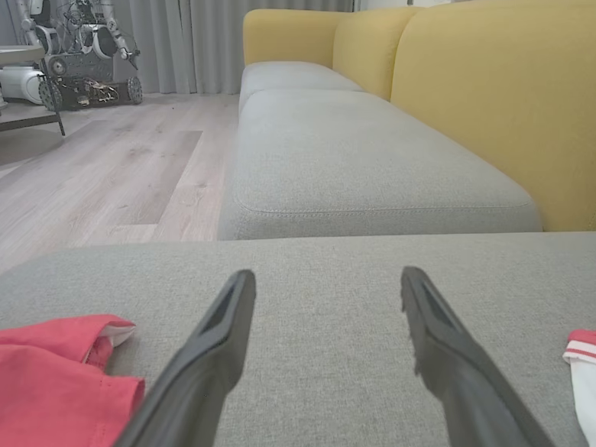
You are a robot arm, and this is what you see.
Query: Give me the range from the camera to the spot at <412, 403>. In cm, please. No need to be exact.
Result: 22 centimeters
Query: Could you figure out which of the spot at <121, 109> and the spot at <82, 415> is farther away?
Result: The spot at <121, 109>
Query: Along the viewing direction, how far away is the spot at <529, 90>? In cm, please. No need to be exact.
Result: 72 centimeters
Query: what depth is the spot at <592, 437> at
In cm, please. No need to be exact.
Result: 19 centimeters
